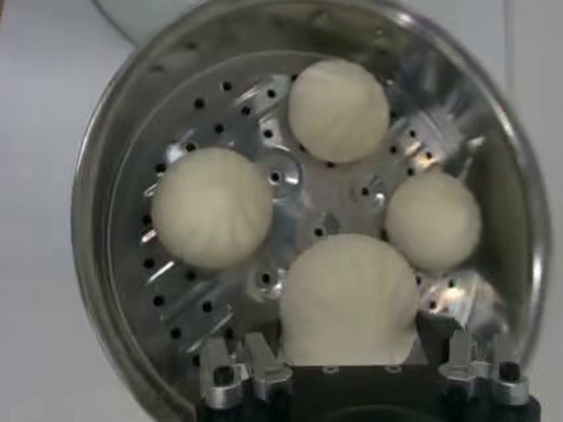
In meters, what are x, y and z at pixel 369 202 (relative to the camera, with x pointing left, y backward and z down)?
(-0.069, -0.334, -0.007)

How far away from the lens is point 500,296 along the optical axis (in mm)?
305

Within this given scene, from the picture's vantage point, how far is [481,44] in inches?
22.80

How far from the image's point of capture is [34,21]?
46.2 centimetres

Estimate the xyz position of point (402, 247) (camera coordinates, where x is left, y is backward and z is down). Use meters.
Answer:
(-0.094, -0.326, 0.028)

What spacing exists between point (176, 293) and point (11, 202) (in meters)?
0.228

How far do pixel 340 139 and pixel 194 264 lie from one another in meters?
0.132

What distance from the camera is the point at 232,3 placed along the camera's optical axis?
0.264 m

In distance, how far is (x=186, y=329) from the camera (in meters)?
0.287

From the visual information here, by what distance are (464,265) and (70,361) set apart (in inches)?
13.88

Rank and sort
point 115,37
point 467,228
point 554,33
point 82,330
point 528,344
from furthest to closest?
point 554,33, point 115,37, point 82,330, point 467,228, point 528,344

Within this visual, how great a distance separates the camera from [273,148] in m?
0.328

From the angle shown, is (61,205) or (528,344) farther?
(61,205)

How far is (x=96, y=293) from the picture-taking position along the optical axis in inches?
8.62

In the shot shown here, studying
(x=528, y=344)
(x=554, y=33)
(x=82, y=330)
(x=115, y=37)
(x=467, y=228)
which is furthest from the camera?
(x=554, y=33)

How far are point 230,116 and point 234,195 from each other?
8.4 centimetres

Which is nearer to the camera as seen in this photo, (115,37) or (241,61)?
(241,61)

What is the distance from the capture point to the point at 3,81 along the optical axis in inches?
17.51

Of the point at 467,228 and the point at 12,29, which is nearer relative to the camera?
the point at 467,228

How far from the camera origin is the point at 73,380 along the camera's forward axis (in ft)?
1.313

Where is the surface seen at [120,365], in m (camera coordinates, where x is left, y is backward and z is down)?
(0.075, -0.211, 0.073)

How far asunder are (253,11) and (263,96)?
0.067 meters

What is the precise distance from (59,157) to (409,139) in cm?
32.6
